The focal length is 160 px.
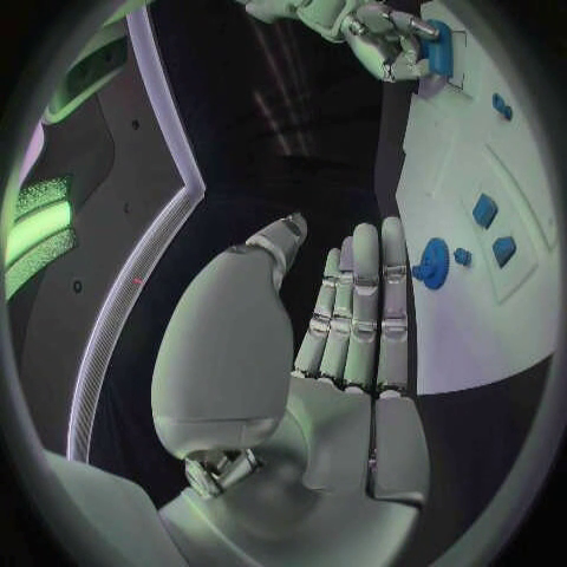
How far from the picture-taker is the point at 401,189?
0.278 m

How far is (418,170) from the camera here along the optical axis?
19.6 centimetres

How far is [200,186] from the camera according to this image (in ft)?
3.687

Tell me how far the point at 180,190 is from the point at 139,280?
0.634 m

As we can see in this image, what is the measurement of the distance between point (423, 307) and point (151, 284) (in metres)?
1.416

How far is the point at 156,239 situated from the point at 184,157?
53.1cm

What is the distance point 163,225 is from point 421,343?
4.831ft

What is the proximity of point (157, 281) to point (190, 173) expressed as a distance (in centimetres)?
70.1

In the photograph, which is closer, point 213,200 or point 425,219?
point 425,219

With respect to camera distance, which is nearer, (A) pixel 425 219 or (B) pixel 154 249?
(A) pixel 425 219

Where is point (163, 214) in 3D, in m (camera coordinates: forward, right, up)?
(0.984, -0.933, 0.421)

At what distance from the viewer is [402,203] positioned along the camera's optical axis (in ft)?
0.919

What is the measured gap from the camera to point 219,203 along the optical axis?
113.2 cm

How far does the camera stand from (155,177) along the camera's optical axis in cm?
83.2

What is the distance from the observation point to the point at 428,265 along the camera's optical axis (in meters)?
0.170

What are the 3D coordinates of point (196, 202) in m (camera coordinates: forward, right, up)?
(1.178, -0.751, 0.546)

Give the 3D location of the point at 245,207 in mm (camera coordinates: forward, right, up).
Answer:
(1060, -283, 425)

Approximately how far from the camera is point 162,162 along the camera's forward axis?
2.681 feet

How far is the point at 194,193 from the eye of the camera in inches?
44.32

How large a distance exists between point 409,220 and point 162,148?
136.3 cm
